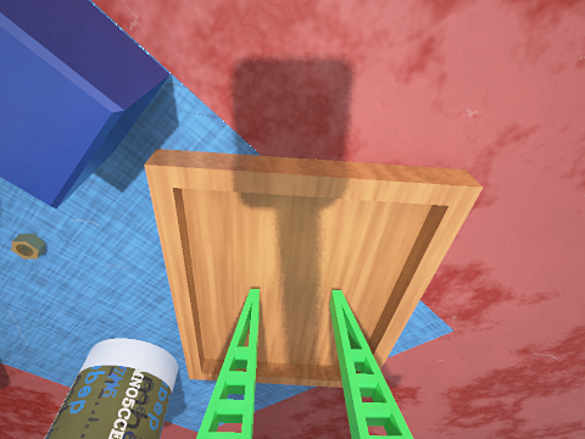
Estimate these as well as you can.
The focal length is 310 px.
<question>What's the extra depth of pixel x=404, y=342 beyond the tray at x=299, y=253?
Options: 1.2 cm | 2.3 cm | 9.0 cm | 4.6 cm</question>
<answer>4.6 cm</answer>
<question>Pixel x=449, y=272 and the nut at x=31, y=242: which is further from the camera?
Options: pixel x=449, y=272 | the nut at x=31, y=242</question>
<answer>pixel x=449, y=272</answer>
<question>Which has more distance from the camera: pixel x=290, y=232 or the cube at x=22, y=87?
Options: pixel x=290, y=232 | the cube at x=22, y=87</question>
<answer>pixel x=290, y=232</answer>
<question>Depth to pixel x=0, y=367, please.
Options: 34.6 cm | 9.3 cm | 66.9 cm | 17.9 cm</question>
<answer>17.9 cm</answer>
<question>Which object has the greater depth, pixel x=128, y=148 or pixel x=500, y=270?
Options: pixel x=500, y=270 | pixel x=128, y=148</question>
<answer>pixel x=500, y=270</answer>
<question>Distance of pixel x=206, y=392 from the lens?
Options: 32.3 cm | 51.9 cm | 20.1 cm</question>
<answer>20.1 cm</answer>
